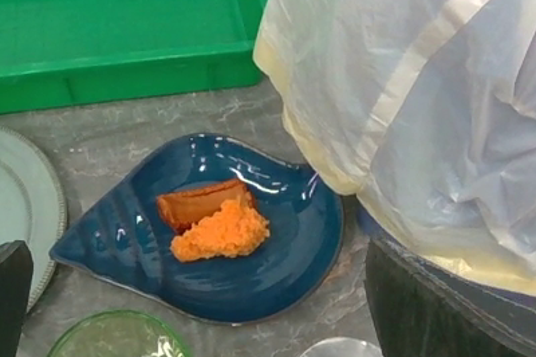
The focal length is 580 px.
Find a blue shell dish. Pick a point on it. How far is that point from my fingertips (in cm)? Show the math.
Where the fingertips would meet: at (195, 252), depth: about 14.9 cm
Blue shell dish: at (131, 250), depth: about 43.5 cm
Forward = object depth - fingertip depth = 43.5 - 14.9 = 28.6 cm
Right of the fingertips: about -5.0 cm
Down from the fingertips: about 3.2 cm
Straight-line distance = sqrt(forward^2 + right^2 + down^2) = sqrt(28.6^2 + (-5.0)^2 + 3.2^2) = 29.2 cm
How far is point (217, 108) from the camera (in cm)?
52.5
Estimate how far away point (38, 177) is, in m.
0.463
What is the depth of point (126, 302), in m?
0.425
